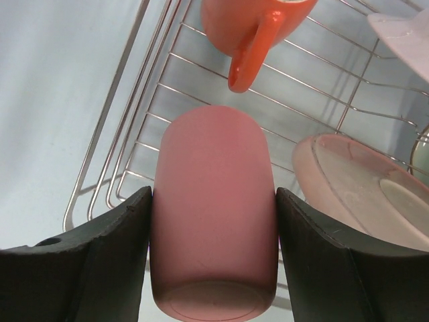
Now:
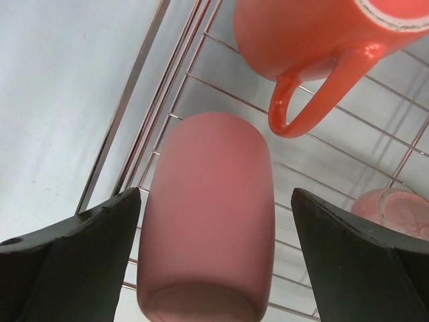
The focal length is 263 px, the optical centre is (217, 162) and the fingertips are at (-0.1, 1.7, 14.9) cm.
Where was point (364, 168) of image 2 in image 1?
[318, 125]
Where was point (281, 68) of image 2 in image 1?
[234, 44]
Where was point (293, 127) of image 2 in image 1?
[240, 83]
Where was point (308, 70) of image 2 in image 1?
[250, 42]
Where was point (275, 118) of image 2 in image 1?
[233, 80]
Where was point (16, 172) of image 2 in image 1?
[39, 137]
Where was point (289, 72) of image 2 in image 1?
[239, 46]
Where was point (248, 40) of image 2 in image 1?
[211, 28]
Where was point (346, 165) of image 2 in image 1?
[302, 124]
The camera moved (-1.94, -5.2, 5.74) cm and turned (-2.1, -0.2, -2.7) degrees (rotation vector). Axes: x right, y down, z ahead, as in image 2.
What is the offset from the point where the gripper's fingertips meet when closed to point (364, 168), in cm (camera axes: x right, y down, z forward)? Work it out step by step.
Same point in image 1: (318, 125)
Lens distortion: small
Corrected for the turn = (318, 125) rotated by (2.1, 0.2, 2.7) degrees = (321, 120)
Disparity in y = 120 − 168 = -48 px
Pixels from centre = 120 − 162 = -42 px
Depth = (focal length × move down − pixels from centre × move ahead) / disparity = (263 × (-5.2) − (-42) × 5.74) / (-48) = (-1367.6 − (-241.08)) / (-48) = -1126.52 / (-48) = 23.5 cm
Right of the camera ≈ 13.3 cm
Down from the camera ≈ 0.5 cm
From the fingertips = (right, down, depth) − fingertips = (13.3, 0.5, 23.5) − (-0.1, 1.7, 14.9) = (13.4, -1.2, 8.6) cm
Between the fingers? no
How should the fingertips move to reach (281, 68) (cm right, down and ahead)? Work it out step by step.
Same point in image 1: (234, 44)
Lens distortion: small
Corrected for the turn = (234, 44) rotated by (2.1, 0.2, 2.7) degrees = (241, 33)
Disparity in x = 241 − 281 = -40 px
Pixels from centre = 241 − 217 = 24 px
Depth = (focal length × move right − pixels from centre × move ahead) / disparity = (263 × (-1.94) − 24 × 5.74) / (-40) = (-510.22 − 137.76) / (-40) = -647.98 / (-40) = 16.2 cm
Right of the camera = (x − centre x) × depth / focal length = (281 − 217) × 16.2 / 263 = 3.9 cm
Down from the camera = (y − centre y) × depth / focal length = (68 − 162) × 16.2 / 263 = -5.8 cm
From the fingertips = (right, down, depth) − fingertips = (3.9, -5.8, 16.2) − (-0.1, 1.7, 14.9) = (4.0, -7.5, 1.3) cm
Between the fingers? no
